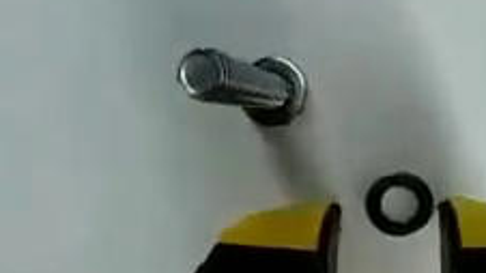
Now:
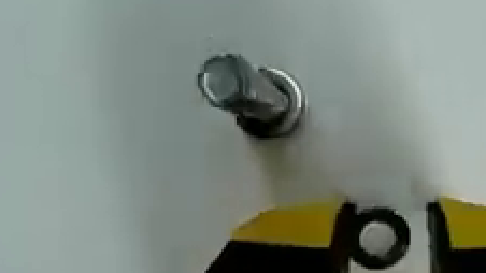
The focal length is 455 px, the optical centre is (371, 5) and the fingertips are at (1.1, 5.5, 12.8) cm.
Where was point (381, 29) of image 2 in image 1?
[381, 9]
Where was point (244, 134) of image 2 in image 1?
[252, 123]
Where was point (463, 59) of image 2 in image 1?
[468, 34]
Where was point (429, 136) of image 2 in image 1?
[440, 112]
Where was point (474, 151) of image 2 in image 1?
out of view
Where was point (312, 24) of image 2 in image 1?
[311, 10]
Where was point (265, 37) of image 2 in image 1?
[262, 27]
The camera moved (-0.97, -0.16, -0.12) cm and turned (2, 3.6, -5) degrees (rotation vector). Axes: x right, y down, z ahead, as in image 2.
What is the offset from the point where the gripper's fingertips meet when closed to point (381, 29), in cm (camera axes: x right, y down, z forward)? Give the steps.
In image 1: (381, 9)
Lens distortion: small
Corrected for the turn = (381, 9) rotated by (-2, -3.6, 5) degrees = (351, 24)
Parallax in x = 351 - 381 = -30 px
Pixels from centre = 351 - 371 = -20 px
Depth = (focal length * move right - pixels from centre * move ahead) / parallax = (455 * (-0.97) - (-20) * (-0.12)) / (-30) = (-441.35 - 2.4) / (-30) = -443.75 / (-30) = 14.8 cm
Right of the camera = (x - centre x) * depth / focal length = (381 - 371) * 14.8 / 455 = 0.3 cm
Down from the camera = (y - centre y) * depth / focal length = (29 - 5) * 14.8 / 455 = 0.8 cm
From the fingertips = (right, down, depth) - fingertips = (0.3, 0.8, 14.8) - (1.1, 5.5, 12.8) = (-0.8, -4.7, 2.0) cm
Would closing now pinch that exact spot? no
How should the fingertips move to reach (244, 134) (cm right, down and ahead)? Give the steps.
In image 1: (252, 123)
Lens distortion: noticeable, but triangulation still works here
Corrected for the turn = (252, 123) rotated by (-2, -3.6, 5) degrees = (209, 130)
Parallax in x = 209 - 244 = -35 px
Pixels from centre = 209 - 371 = -162 px
Depth = (focal length * move right - pixels from centre * move ahead) / parallax = (455 * (-0.97) - (-162) * (-0.12)) / (-35) = (-441.35 - 19.44) / (-35) = -460.79 / (-35) = 13.2 cm
Right of the camera ~ -3.9 cm
Down from the camera ~ 4.0 cm
From the fingertips = (right, down, depth) - fingertips = (-3.9, 4.0, 13.2) - (1.1, 5.5, 12.8) = (-5.0, -1.5, 0.4) cm
Would closing now pinch that exact spot? no
